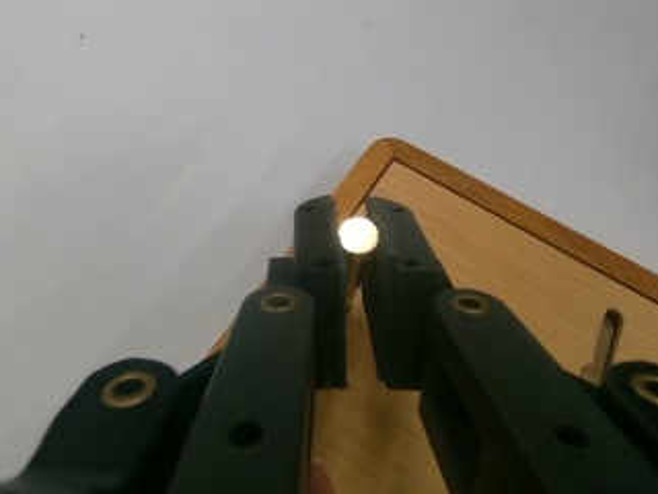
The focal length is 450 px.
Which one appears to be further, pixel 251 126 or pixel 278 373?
pixel 251 126

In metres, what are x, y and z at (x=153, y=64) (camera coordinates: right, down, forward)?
(-0.073, -0.075, 0.182)

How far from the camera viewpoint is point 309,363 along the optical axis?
0.06m

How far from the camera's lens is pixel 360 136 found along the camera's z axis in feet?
0.57

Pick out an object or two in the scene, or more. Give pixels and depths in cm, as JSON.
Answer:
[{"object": "small brass peg", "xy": [358, 235], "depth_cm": 9.4}]

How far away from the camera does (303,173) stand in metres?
0.16

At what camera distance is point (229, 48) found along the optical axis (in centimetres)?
19.1

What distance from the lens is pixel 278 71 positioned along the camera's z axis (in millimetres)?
188

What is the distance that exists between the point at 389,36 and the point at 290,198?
10.3cm

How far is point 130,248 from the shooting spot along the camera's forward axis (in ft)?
0.47

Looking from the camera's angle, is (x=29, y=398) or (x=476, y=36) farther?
(x=476, y=36)

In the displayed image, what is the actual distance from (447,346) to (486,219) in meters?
0.08

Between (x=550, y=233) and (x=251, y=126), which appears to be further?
(x=251, y=126)

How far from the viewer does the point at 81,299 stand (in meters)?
0.13

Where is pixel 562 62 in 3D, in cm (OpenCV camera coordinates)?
(11.1, -8.7, 21.3)

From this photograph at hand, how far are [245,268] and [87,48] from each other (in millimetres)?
122

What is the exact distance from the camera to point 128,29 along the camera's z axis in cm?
19.0

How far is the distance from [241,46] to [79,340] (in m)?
0.14
